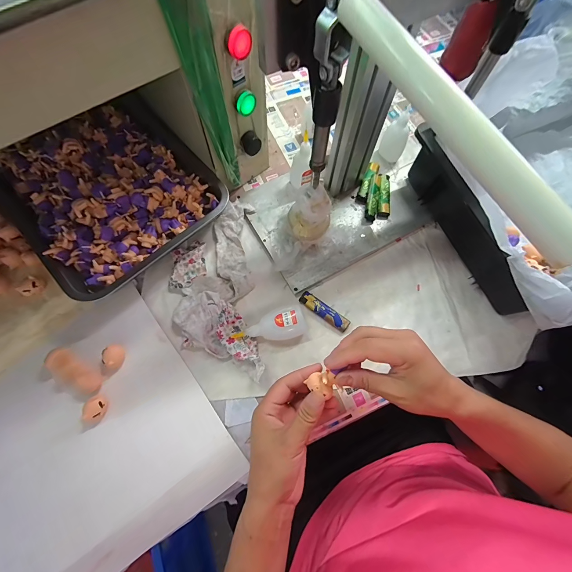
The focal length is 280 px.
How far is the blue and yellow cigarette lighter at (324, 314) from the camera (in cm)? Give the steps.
Opposite edges: (301, 295), (347, 328)
Physical size ≈ 8.4 cm
Apparent size = √((347 - 301)² + (328 - 295)²) = 57 px
Distance from the camera = focal length · physical size / apparent size = 280 · 8.4 / 57 = 41.3 cm
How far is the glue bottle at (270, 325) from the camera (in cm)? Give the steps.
Opposite edges: (244, 334), (304, 319)
Physical size ≈ 8.7 cm
Apparent size = √((304 - 244)² + (334 - 319)²) = 62 px
Distance from the camera = focal length · physical size / apparent size = 280 · 8.7 / 62 = 39.3 cm
